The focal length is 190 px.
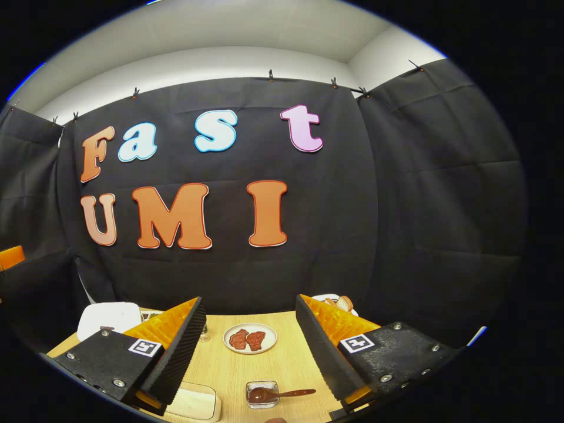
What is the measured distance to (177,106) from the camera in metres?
0.650

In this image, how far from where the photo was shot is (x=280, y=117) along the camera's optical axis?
2.514ft

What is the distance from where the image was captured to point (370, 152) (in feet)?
2.892

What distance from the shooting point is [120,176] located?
22.95 inches

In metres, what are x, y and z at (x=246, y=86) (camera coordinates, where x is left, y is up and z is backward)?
(0.137, 0.709, -0.724)

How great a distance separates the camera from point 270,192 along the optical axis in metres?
0.758

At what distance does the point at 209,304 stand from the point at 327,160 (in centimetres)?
92.2

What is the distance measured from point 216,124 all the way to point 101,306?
97.8 cm

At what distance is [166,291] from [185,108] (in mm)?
976

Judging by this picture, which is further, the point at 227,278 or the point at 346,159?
the point at 346,159

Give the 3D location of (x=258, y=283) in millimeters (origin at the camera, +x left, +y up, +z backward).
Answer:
(94, -356, -761)

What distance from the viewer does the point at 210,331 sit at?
0.573 metres

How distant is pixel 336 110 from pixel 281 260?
890 mm

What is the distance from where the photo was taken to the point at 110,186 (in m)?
0.565

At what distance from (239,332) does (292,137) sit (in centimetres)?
94.1

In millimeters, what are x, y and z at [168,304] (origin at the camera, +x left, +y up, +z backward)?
(514, -511, -669)

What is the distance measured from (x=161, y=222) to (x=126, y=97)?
32.37 inches

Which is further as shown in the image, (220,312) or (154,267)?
(220,312)

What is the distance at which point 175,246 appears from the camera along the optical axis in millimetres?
680

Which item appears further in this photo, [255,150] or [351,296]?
[351,296]

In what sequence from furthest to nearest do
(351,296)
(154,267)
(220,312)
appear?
(351,296) → (220,312) → (154,267)

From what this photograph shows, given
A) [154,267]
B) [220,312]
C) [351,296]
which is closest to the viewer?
[154,267]

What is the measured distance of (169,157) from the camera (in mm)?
660
